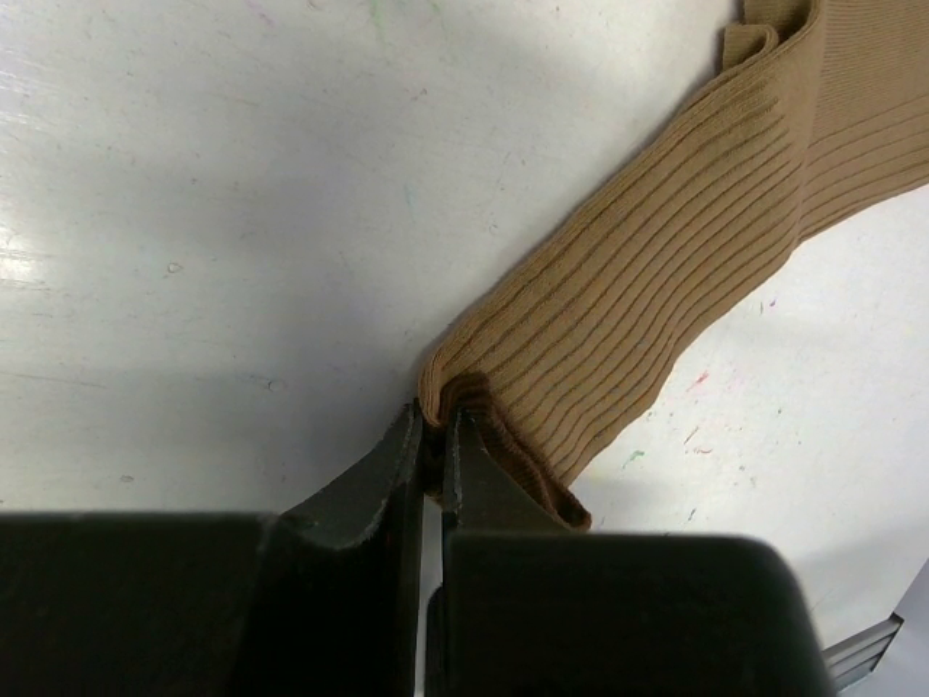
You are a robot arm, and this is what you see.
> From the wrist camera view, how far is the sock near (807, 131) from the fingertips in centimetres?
15
